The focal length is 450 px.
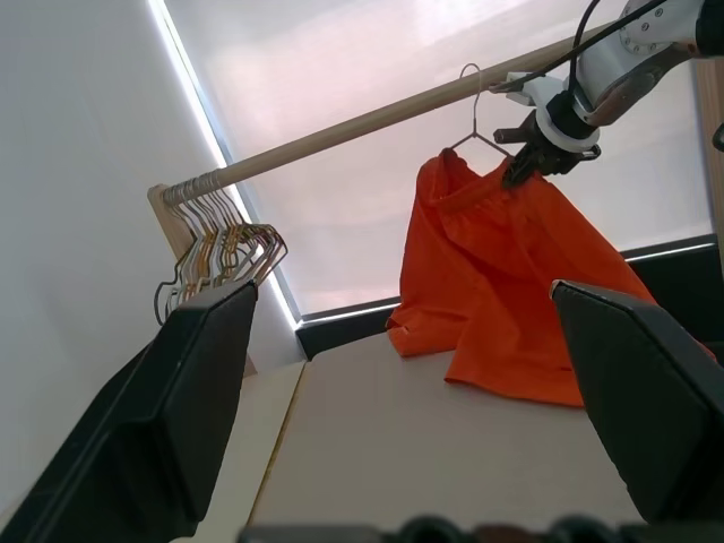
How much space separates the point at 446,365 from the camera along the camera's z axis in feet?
1.772

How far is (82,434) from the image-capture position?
6.0 cm

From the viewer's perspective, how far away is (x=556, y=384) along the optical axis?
1.426ft

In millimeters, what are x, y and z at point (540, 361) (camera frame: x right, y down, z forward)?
(191, 96, 473)

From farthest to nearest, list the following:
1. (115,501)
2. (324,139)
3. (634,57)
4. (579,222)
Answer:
(324,139) → (579,222) → (634,57) → (115,501)

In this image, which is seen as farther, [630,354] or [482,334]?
[482,334]

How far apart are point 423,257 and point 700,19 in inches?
16.43

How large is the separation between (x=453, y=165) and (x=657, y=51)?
33.2 cm

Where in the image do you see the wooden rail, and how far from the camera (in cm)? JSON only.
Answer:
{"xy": [373, 117], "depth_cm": 63.8}

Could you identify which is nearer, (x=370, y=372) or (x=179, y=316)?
(x=179, y=316)

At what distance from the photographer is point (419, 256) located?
67.8 centimetres

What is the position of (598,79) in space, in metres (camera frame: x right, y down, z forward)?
(0.212, -0.172, 0.393)

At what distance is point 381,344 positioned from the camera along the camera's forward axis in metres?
0.660

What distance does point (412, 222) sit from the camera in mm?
693

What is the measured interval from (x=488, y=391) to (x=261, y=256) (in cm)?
45.4

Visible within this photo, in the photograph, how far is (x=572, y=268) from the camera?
490 mm

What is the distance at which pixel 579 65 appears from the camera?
410 mm

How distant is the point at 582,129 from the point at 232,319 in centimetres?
45.3
